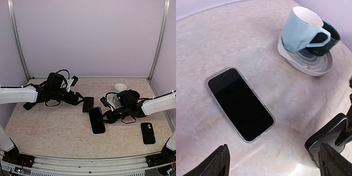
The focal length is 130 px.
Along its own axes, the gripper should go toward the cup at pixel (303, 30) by 0.070 m to the right and 0.086 m up.
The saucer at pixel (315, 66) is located 0.316 m from the end effector's fingertips.
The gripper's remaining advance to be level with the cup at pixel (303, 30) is 0.233 m.
